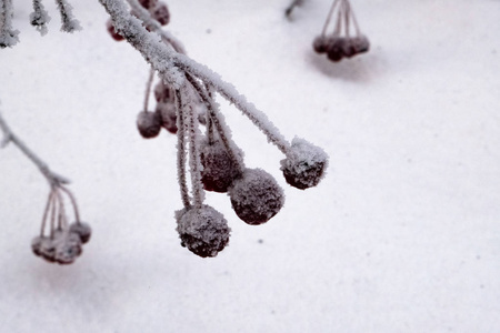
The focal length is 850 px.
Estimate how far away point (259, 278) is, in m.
0.291
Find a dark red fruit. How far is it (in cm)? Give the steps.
Pixel: (256, 197)
Edge pixels: (246, 169), (265, 221)
Span in pixels = sqrt((265 - 246)^2 + (221 - 169)^2) = 55 px
Actual span: about 1.1 cm
Distance = focal length * actual span / span in pixels = 850 * 1.1 / 55 = 17.0 cm
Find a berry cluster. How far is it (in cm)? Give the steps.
Pixel: (221, 164)
Edge pixels: (148, 91), (272, 215)
Span in pixels = sqrt((272 - 148)^2 + (215 - 91)^2) = 175 px
Actual span: about 3.4 cm
Distance = focal length * actual span / span in pixels = 850 * 3.4 / 175 = 16.5 cm
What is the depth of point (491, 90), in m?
0.328
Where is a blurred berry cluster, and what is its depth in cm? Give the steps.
Pixel: (60, 230)
Edge pixels: (59, 263), (61, 185)
Span in pixels = sqrt((61 - 59)^2 + (263 - 185)^2) = 78 px
Actual span: about 2.7 cm
Distance = focal length * actual span / span in pixels = 850 * 2.7 / 78 = 29.4 cm
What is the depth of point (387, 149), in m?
0.321
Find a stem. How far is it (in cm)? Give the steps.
Pixel: (181, 151)
Edge pixels: (178, 90), (185, 207)
Span in pixels = sqrt((185 - 178)^2 + (207 - 90)^2) = 117 px
Actual span: about 2.1 cm
Distance = focal length * actual span / span in pixels = 850 * 2.1 / 117 = 15.3 cm
